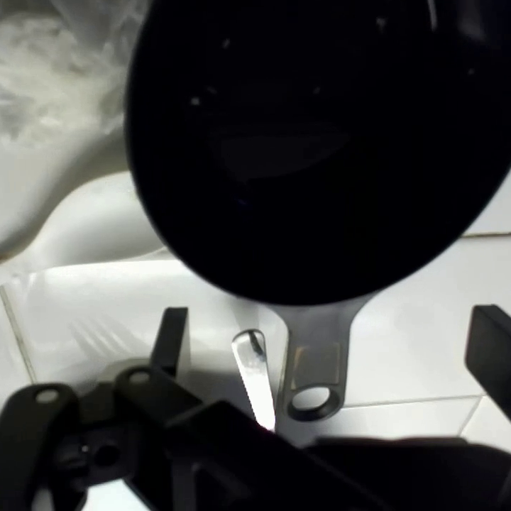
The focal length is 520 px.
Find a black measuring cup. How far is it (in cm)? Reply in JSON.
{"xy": [329, 114], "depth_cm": 15.1}
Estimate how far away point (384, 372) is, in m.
0.25
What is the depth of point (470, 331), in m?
0.16
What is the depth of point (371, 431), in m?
0.29
